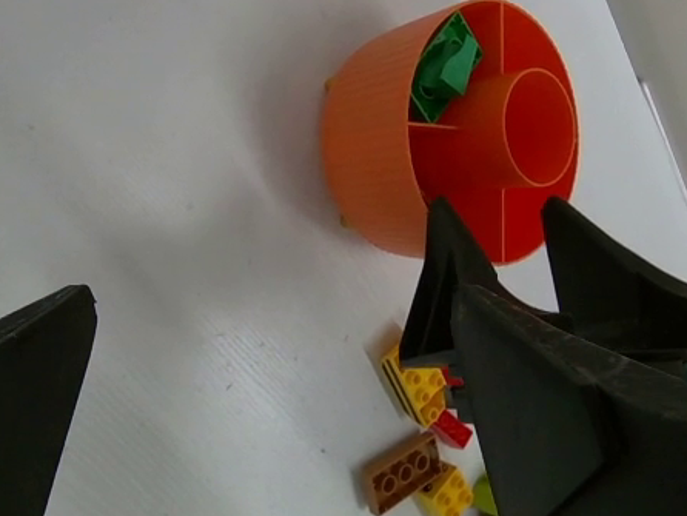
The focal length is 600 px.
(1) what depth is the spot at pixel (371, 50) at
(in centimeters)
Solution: 33.9 centimeters, roughly.
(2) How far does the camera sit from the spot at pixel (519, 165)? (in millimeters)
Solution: It's roughly 354 millimeters from the lens.
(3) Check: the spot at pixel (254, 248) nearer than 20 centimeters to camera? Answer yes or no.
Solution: no
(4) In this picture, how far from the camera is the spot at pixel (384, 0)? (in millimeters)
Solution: I'd say 406 millimeters.
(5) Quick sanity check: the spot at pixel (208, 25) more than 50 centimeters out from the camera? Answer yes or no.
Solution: no
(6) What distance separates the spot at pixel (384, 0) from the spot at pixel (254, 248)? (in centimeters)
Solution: 19.4 centimeters or so.
